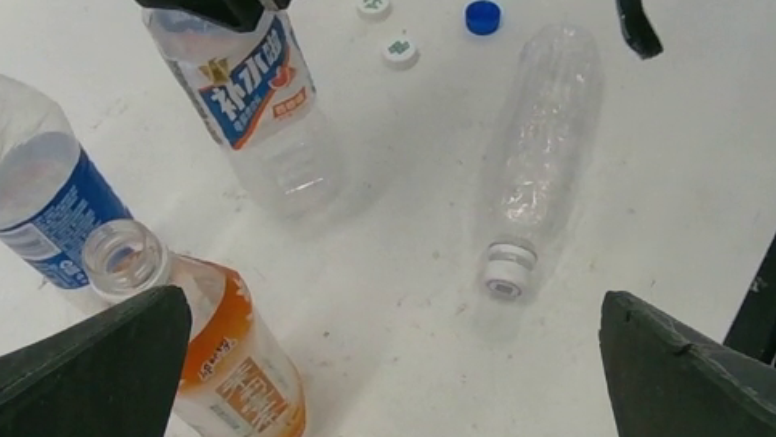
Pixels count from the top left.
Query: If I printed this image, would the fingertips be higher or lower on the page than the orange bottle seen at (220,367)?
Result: In the image, the fingertips appear higher than the orange bottle seen at (220,367).
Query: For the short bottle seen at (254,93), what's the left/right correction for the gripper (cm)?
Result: Something like 8.2cm left.
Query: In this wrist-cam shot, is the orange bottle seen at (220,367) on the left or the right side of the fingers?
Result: Left!
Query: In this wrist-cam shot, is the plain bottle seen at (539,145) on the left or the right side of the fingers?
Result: Right, I think.
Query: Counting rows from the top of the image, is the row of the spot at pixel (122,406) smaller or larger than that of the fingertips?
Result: The row number is larger for the spot at pixel (122,406).
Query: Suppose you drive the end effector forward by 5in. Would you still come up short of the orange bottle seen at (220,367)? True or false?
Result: False
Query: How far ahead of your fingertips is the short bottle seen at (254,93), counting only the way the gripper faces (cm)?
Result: 20.3cm in the pointing direction.
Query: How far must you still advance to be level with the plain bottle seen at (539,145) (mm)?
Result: About 304mm, forward only.
